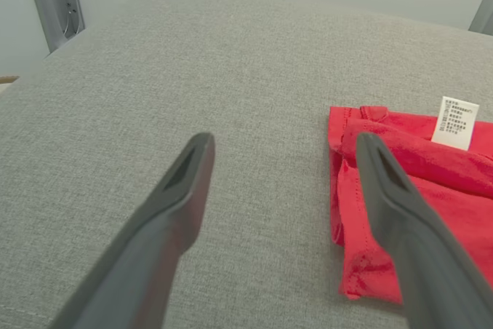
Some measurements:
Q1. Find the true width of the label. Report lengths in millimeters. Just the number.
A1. 24

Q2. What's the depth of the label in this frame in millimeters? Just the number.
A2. 234

